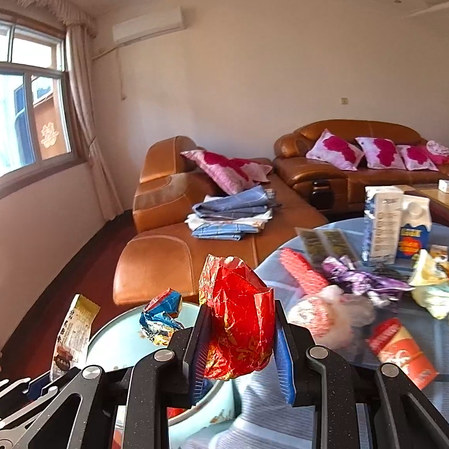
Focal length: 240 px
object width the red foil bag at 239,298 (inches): 1.1
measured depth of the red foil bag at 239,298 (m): 0.107
